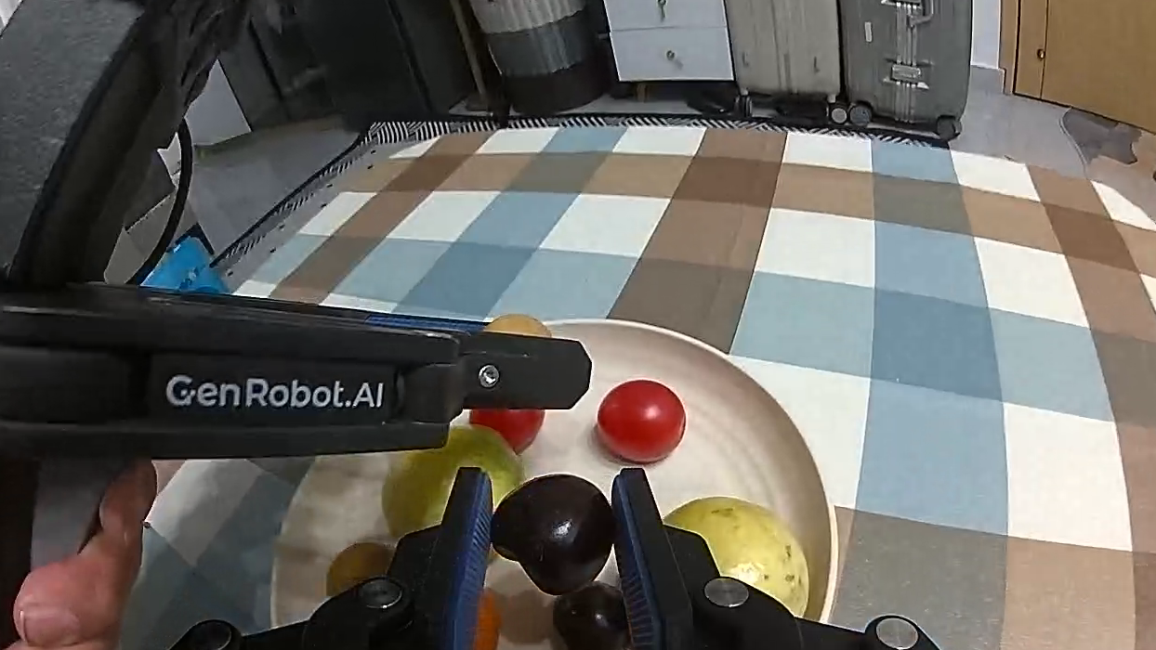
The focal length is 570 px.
the dark purple fruit at (557,524) grip opening	26 mm.
